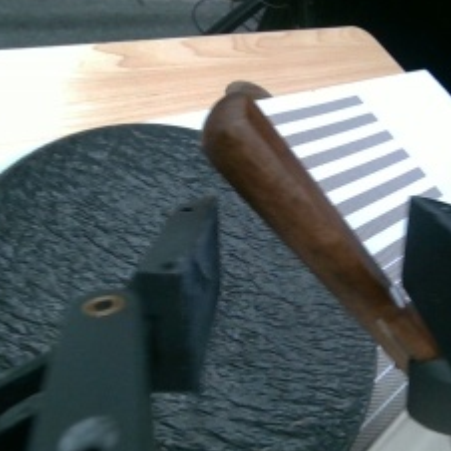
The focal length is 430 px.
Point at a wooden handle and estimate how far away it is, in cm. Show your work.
Location: (250, 154)
Opposite edges: (297, 253), (341, 218)
Span in pixels = sqrt((341 - 297)^2 + (253 - 218)^2) = 56 px
True span ≈ 1.2 cm
Distance = focal length * true span / span in pixels = 430 * 1.2 / 56 = 9.2 cm
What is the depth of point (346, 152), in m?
0.359
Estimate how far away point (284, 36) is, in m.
0.457
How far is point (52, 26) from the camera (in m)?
1.279
